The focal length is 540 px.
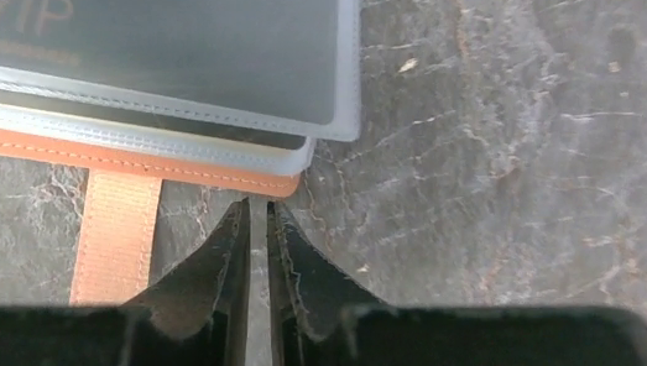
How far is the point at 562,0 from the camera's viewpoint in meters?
0.174

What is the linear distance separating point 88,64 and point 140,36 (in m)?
0.013

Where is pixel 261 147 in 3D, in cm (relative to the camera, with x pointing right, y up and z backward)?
(-1.7, 1.0, -14.4)

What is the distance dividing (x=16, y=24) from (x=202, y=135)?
5.2 centimetres

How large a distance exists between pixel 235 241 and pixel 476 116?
0.106 meters

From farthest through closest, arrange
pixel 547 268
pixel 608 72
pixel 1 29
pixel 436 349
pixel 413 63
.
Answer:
1. pixel 547 268
2. pixel 608 72
3. pixel 413 63
4. pixel 1 29
5. pixel 436 349

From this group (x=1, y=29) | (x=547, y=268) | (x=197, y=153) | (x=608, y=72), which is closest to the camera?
(x=1, y=29)

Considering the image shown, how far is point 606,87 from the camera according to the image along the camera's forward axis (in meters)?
0.192

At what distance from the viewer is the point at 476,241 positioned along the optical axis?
0.204m

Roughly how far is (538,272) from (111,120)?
17.0 centimetres

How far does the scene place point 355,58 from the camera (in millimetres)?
129

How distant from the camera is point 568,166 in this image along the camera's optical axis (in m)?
0.201

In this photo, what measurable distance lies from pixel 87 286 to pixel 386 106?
0.108 metres

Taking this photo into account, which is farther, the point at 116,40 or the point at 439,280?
the point at 439,280

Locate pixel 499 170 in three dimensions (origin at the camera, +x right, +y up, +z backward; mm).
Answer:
(60, 5, -193)

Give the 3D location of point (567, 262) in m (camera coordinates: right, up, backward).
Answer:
(0.093, -0.030, -0.220)

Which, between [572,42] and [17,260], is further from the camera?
[572,42]

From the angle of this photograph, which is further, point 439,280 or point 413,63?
point 439,280

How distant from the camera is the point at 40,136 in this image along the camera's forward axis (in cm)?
13.1

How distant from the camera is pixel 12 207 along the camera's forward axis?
0.150 meters

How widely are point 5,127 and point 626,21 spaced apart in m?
0.193

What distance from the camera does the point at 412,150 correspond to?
18.1 cm

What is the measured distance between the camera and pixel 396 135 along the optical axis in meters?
0.177
